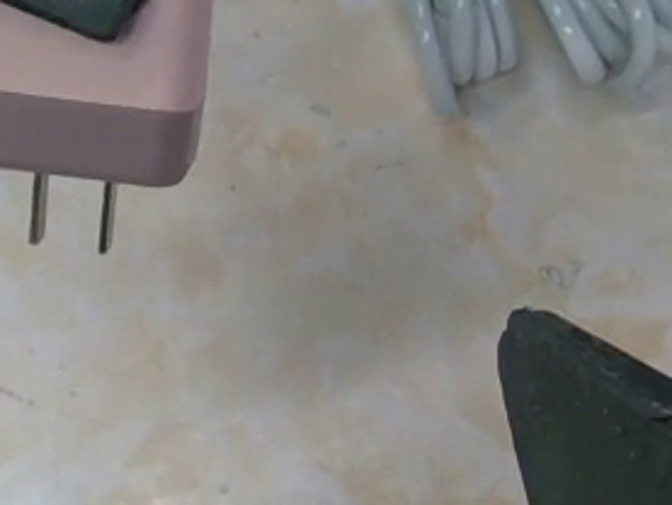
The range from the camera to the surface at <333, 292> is 31.2cm.
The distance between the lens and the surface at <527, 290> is 30.7cm.
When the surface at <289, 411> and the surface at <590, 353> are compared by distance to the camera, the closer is the surface at <590, 353>.
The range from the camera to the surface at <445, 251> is 31.2cm.
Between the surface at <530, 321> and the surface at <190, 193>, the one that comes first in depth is the surface at <530, 321>.
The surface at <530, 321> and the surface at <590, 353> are 1.8cm apart.
